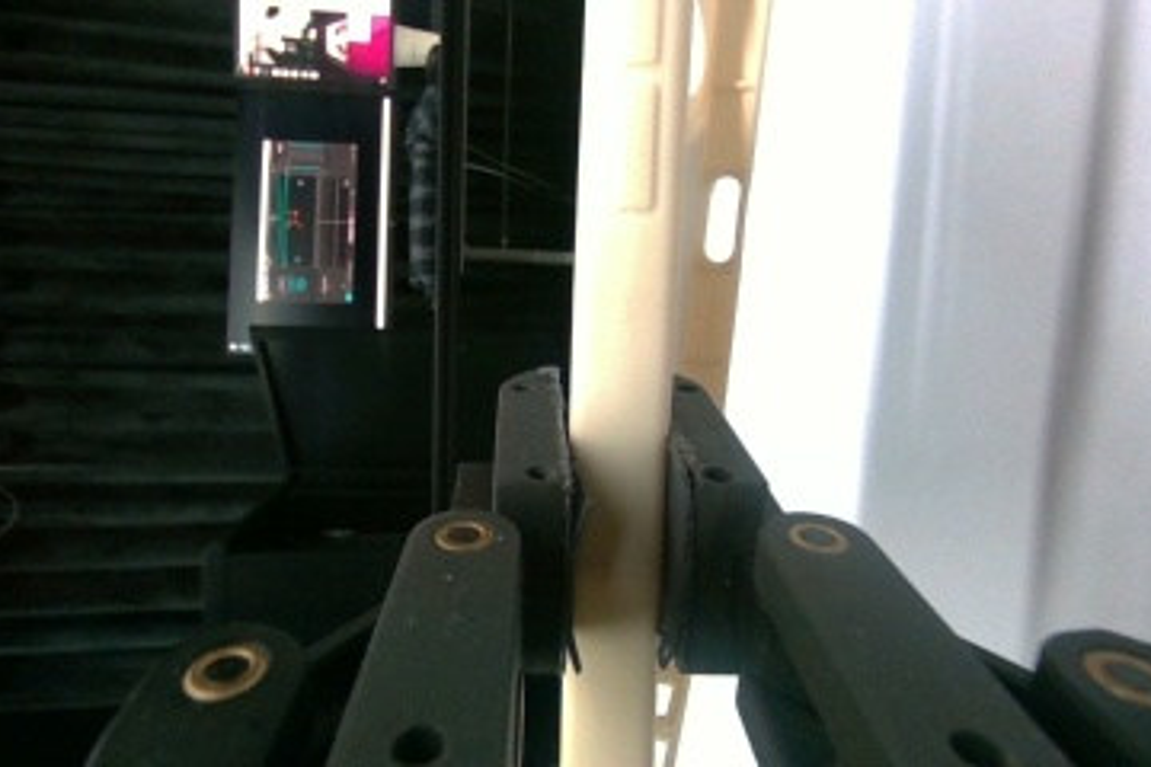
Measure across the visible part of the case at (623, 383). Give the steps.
Physical span ≈ 1.2 cm
Edges: (569, 381), (668, 385)
Apparent span = sqrt((668 - 569)^2 + (385 - 381)^2) = 99 px
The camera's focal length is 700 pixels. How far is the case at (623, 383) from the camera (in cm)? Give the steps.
Distance from the camera = focal length * physical span / apparent span = 700 * 1.2 / 99 = 8.5 cm
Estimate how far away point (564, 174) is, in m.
1.81
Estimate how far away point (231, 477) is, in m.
1.81
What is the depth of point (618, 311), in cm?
8.4
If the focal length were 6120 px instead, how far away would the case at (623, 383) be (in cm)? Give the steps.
Distance from the camera = focal length * physical span / apparent span = 6120 * 1.2 / 99 = 74.2 cm
